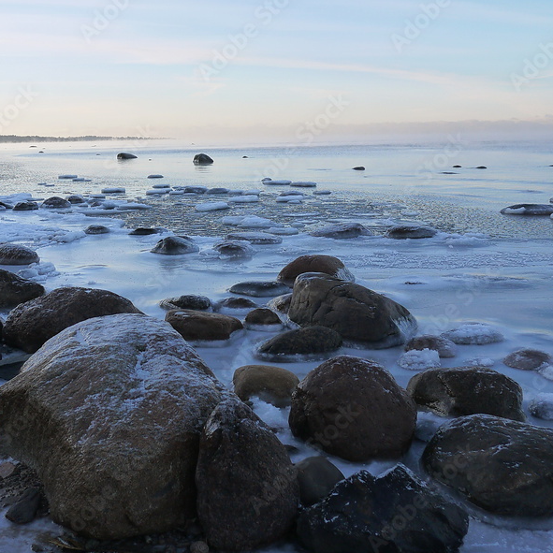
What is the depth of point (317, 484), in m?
2.615
